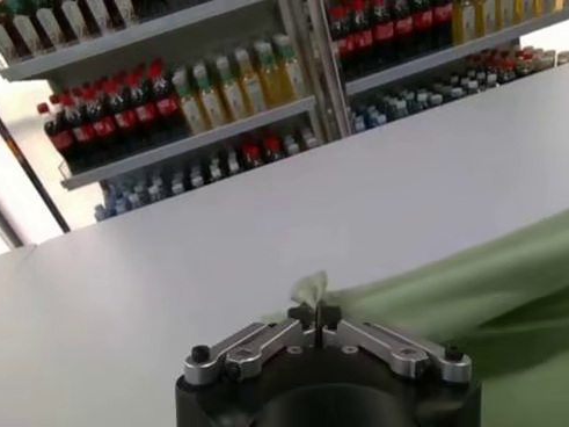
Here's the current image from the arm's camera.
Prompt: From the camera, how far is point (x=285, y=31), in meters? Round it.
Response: 1.47 meters

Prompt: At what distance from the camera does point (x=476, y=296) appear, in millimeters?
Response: 243 millimeters

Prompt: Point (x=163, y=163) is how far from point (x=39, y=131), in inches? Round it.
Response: 26 inches

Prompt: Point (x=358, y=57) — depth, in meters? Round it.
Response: 1.28 meters

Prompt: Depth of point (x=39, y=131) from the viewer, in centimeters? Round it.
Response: 170 centimeters

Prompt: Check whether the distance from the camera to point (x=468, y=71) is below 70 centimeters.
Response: No

